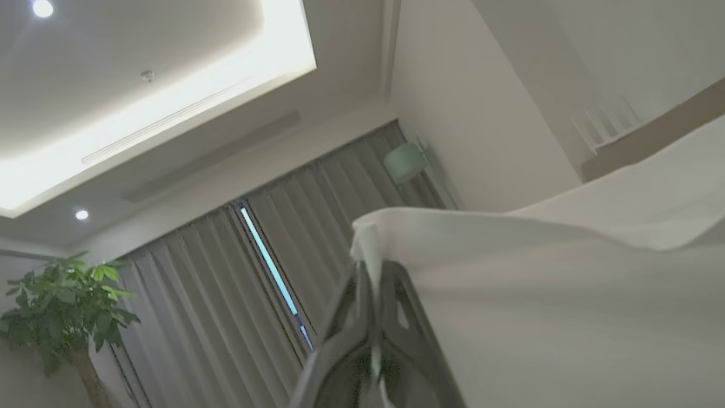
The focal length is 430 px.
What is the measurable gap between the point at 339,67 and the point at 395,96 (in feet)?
1.816

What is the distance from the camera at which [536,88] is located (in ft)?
5.651

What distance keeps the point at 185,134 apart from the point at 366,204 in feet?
4.760

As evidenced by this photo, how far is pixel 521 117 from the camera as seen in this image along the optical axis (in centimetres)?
185.4

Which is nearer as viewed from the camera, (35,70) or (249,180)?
(35,70)

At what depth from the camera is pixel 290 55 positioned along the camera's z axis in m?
2.879

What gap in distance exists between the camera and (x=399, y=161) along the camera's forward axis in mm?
3085

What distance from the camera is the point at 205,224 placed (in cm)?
353.5

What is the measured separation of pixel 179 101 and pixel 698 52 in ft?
8.760

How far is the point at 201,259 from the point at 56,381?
127.3 cm

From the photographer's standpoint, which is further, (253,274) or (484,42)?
(253,274)

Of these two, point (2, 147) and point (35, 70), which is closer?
point (35, 70)

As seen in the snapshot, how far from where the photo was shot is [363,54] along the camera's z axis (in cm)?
312.9

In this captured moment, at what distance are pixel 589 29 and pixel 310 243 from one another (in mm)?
2475

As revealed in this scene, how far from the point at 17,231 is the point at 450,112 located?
9.991 ft

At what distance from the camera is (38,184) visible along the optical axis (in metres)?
2.753

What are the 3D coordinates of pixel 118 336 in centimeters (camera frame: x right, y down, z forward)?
(-155.2, 84.1, 264.0)

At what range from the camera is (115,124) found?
2.682 metres

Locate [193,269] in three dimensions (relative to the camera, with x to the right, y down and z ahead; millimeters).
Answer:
(-1380, 536, 3450)

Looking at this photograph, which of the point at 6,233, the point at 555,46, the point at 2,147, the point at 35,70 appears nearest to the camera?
the point at 555,46

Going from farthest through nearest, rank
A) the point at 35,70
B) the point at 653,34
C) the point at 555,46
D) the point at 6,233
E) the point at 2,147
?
the point at 6,233 > the point at 2,147 > the point at 35,70 > the point at 555,46 > the point at 653,34

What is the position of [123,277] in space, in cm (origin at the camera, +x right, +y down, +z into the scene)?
(-194.4, 59.8, 343.1)

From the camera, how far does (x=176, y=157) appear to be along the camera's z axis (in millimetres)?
3157
